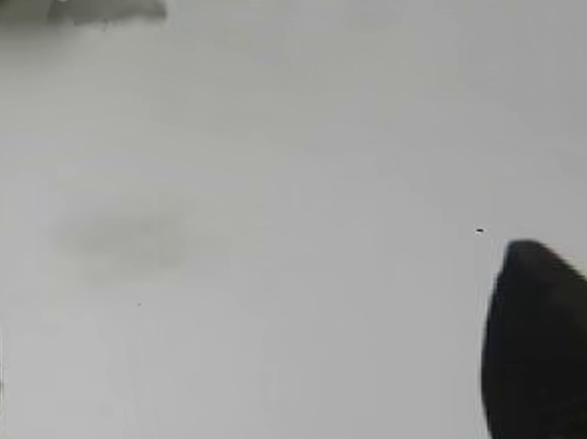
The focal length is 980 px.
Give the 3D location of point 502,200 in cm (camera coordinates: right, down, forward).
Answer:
(7.9, -0.7, 37.5)

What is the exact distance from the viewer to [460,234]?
368mm

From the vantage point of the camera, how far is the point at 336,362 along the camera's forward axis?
345 millimetres

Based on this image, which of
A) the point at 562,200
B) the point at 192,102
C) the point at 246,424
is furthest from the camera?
the point at 192,102

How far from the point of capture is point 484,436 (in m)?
0.327

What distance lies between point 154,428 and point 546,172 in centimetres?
17.4

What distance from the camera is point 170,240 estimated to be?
1.237 feet

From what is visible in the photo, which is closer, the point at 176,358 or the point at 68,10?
the point at 176,358

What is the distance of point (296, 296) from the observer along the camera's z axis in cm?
36.0

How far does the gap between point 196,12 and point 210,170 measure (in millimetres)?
91

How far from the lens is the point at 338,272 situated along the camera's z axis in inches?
14.32

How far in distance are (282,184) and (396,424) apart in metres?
0.105

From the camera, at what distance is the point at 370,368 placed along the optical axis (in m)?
0.342

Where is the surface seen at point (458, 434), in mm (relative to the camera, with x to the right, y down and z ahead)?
(53, 68, 328)

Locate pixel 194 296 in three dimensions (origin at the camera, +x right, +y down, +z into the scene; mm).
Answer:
(-36, 28, 363)

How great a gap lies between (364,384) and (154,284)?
0.086 meters

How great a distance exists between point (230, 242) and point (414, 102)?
0.322 ft

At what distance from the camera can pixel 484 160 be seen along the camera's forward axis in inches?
15.17

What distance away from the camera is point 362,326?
1.152 feet

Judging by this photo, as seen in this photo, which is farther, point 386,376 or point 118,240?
point 118,240

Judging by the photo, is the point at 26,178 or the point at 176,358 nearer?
the point at 176,358

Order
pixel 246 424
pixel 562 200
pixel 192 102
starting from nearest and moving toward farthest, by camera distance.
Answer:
pixel 246 424, pixel 562 200, pixel 192 102

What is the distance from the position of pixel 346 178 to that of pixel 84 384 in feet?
0.410
